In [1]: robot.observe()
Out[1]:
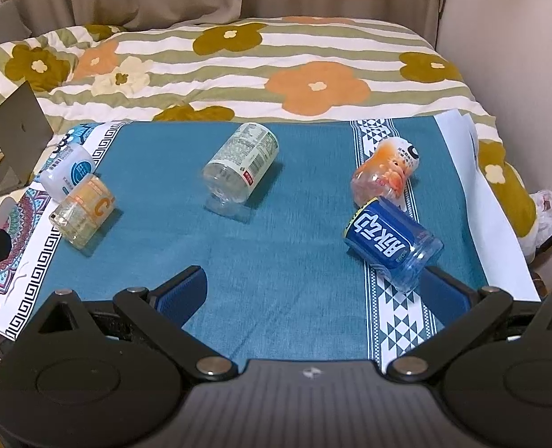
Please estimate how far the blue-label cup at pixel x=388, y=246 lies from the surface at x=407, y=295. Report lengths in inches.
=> Around 2.6 inches
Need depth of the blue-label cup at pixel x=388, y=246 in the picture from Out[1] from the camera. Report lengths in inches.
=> Around 11.5 inches
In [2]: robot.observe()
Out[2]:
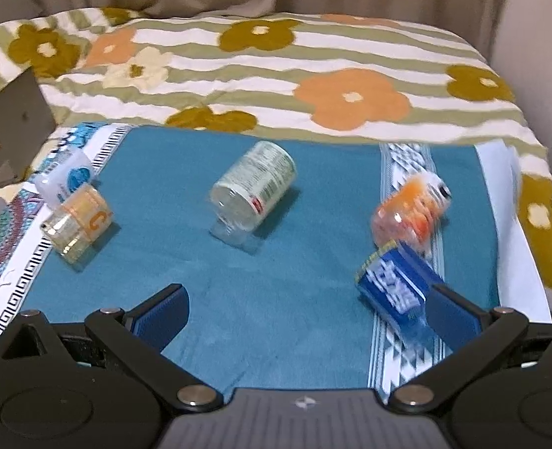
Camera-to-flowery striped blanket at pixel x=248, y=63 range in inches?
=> Around 39.5 inches
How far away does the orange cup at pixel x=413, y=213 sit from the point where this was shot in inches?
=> Around 13.3 inches
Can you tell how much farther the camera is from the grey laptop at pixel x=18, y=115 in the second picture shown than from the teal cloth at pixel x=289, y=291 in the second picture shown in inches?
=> Around 15.3 inches
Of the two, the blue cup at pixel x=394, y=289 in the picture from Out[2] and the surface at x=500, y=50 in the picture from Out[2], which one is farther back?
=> The surface at x=500, y=50 in the picture from Out[2]
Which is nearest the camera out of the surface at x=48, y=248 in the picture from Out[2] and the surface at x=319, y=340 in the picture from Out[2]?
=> The surface at x=319, y=340 in the picture from Out[2]
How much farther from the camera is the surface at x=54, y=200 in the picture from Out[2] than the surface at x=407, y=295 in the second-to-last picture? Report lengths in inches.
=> 4.0 inches
